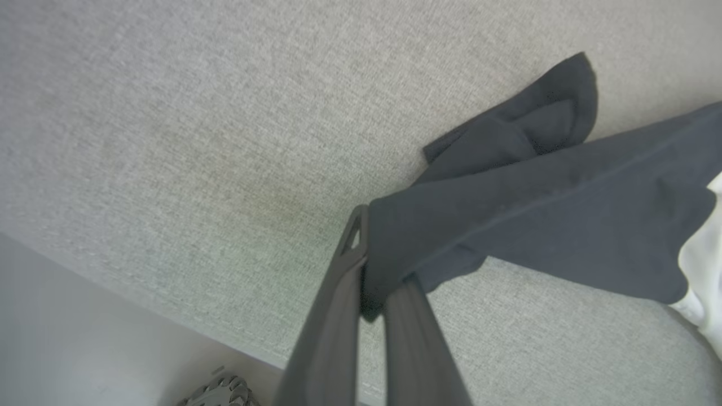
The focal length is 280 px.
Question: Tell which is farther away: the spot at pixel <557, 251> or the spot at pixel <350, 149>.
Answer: The spot at pixel <557, 251> is the more distant one.

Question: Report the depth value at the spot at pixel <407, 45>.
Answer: Close to 0.134 meters.

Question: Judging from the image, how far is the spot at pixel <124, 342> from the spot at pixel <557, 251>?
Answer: approx 0.232 meters

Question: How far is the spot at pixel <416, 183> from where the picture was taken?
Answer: It's about 0.133 meters away.

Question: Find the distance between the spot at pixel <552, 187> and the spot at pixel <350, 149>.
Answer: It comes to 0.096 meters.

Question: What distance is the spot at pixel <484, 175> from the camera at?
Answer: Maybe 0.123 meters.

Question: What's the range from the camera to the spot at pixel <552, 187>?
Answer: I'd estimate 0.127 meters.

